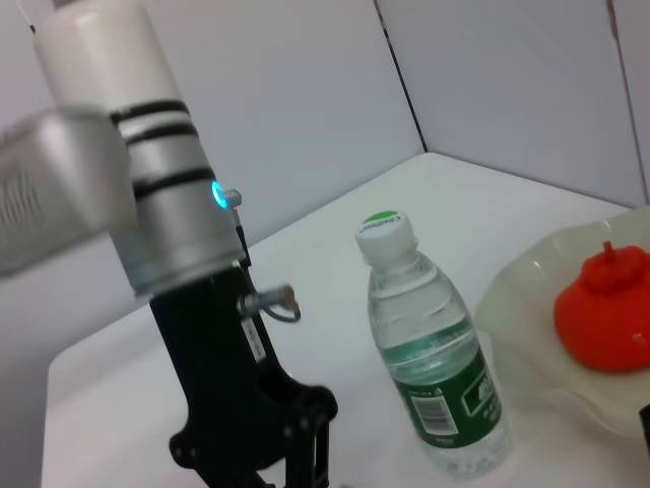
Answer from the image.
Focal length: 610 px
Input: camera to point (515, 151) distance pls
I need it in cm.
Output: That's 71.7cm.
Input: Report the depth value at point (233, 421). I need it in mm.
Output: Roughly 300mm from the viewpoint.
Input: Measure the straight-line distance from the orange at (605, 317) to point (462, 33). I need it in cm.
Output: Looks like 39.9cm.
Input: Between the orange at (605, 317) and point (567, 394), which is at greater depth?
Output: Probably the orange at (605, 317).
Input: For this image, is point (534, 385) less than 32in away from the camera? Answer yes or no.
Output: Yes
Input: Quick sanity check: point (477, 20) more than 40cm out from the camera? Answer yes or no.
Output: Yes
